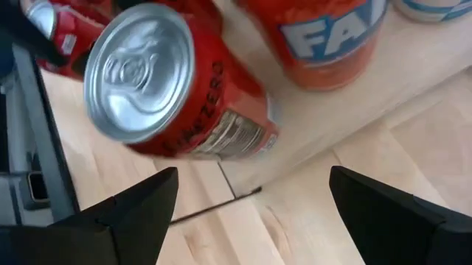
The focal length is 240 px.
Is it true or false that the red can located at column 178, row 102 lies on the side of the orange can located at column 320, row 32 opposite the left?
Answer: false
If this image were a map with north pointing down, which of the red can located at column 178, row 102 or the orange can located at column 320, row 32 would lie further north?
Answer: the red can
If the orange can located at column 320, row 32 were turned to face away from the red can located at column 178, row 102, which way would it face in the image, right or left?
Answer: right
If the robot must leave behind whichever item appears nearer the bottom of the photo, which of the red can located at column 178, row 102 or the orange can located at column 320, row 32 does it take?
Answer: the orange can
